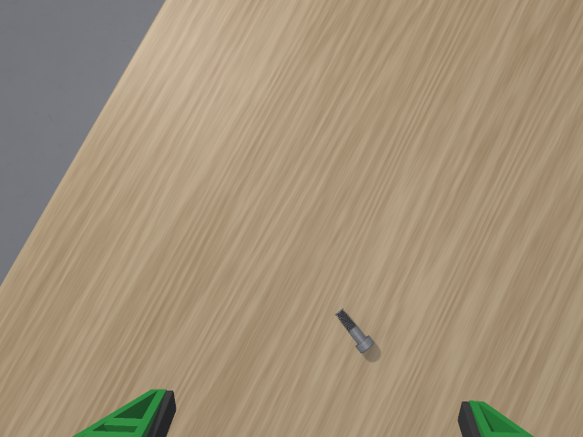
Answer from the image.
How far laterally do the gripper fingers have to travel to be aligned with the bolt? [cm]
Maybe 1.7 cm right.
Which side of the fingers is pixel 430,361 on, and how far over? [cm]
Something like 5.6 cm right.
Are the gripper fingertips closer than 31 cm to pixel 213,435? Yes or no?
yes
